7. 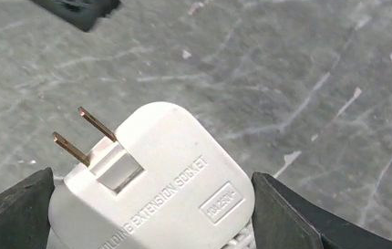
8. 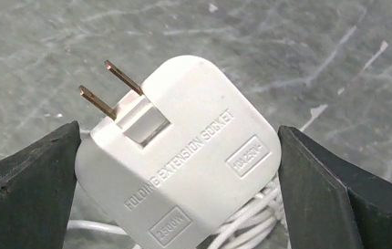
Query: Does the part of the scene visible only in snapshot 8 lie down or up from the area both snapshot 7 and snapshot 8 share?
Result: down
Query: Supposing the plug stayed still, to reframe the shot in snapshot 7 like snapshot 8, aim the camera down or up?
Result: down
